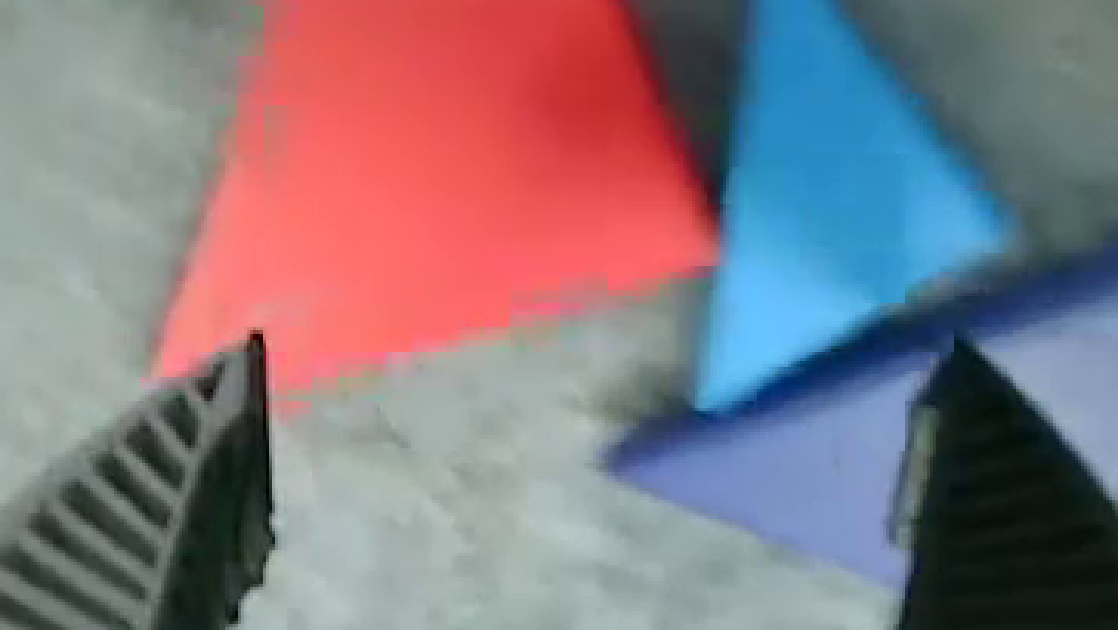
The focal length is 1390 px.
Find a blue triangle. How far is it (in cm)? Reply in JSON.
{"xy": [829, 189], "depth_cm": 13.7}
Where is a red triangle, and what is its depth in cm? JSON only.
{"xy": [443, 81], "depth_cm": 14.4}
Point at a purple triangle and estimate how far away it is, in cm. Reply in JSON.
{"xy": [1107, 338], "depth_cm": 13.7}
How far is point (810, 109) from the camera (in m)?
0.136
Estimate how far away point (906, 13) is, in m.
0.139
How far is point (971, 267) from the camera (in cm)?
14.6
